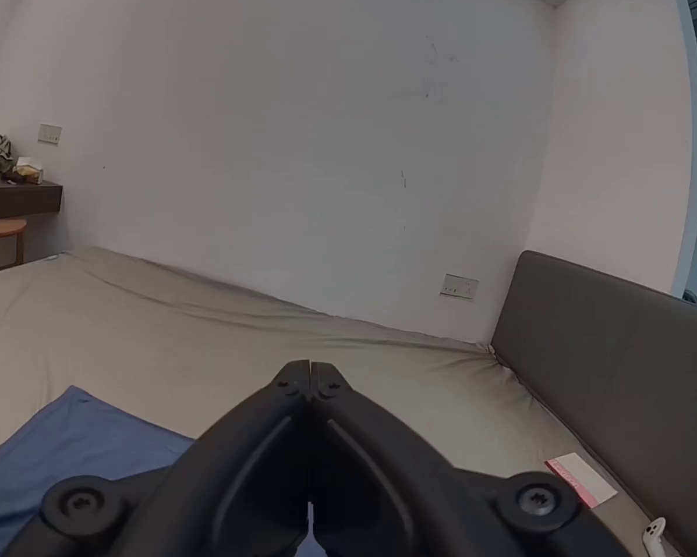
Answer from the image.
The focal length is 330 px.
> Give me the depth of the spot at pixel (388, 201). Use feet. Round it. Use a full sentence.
The spot at pixel (388, 201) lies at roughly 4 ft from the camera.
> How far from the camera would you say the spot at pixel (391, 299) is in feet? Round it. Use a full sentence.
From the lens, the spot at pixel (391, 299) is about 5 ft away.
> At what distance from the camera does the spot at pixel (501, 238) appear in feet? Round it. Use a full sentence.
The depth at the spot at pixel (501, 238) is 5 ft.
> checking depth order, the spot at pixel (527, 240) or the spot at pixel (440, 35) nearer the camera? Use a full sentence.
Depth-wise, of the spot at pixel (527, 240) and the spot at pixel (440, 35), the nearer is the spot at pixel (440, 35).
